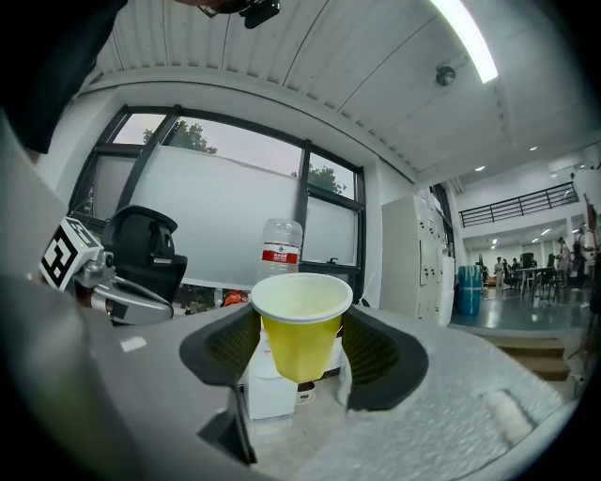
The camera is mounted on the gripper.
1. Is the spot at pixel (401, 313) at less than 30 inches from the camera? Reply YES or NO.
NO
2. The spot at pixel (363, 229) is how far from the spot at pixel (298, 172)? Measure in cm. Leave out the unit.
102.0
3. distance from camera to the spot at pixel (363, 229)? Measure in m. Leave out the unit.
1.634
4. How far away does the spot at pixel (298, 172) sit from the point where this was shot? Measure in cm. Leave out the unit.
147.8
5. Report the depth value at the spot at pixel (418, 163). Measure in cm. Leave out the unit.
179.1
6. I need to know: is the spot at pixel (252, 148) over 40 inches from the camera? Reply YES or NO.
YES
